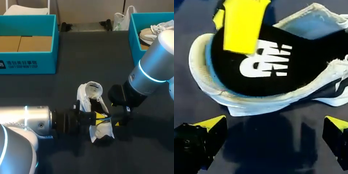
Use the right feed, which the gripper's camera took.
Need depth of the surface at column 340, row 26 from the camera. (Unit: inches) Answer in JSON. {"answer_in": 4.2}
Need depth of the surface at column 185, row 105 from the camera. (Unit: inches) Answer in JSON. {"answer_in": 8.1}
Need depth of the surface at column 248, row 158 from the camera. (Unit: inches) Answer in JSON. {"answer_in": 7.2}
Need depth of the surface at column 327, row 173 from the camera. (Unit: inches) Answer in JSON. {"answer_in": 6.5}
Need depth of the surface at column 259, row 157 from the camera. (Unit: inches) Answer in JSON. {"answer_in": 7.2}
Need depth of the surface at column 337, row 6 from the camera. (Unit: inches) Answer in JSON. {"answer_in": 8.9}
